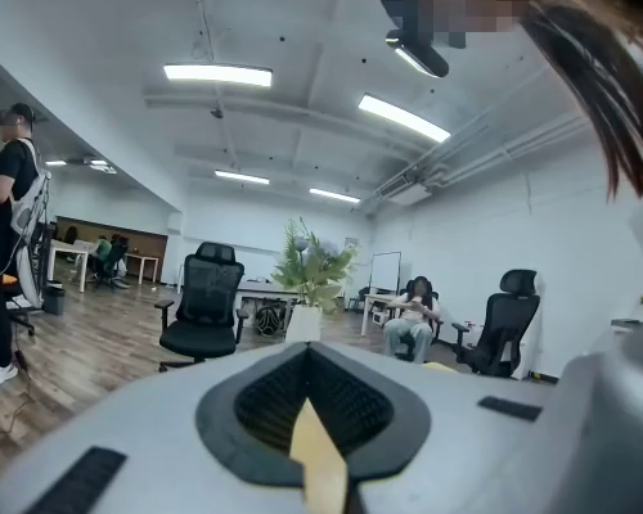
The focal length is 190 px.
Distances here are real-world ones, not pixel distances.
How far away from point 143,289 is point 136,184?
2.31 m

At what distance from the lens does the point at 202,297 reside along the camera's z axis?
1.40 m

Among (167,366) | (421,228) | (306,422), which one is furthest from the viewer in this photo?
(421,228)

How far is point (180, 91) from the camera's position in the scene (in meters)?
1.97

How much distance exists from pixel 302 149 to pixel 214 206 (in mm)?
2909

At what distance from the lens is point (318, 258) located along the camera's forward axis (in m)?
0.36

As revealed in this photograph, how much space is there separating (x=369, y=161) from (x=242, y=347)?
3.99 m

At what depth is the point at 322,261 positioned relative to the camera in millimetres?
366

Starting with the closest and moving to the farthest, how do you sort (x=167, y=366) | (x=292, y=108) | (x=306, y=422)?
(x=306, y=422) < (x=167, y=366) < (x=292, y=108)

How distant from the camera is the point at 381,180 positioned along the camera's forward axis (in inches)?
173.42

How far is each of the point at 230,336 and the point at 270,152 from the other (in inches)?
147.48

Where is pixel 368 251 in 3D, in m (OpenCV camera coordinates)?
(1.436, -0.173, 5.856)

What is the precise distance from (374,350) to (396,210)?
3611mm

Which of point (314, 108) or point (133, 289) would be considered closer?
point (314, 108)

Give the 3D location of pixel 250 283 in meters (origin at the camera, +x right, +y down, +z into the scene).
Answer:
(-0.891, 0.337, 2.310)

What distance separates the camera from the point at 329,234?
5.57 m

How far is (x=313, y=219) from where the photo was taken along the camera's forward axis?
17.833 ft

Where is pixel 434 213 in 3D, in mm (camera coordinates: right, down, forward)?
(2299, -856, 3629)

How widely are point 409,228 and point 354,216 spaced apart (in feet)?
6.19

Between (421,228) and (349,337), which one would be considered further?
(421,228)

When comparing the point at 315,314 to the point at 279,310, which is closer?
the point at 315,314

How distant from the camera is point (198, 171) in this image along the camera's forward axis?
4.21m

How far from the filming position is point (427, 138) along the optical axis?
2.81 metres
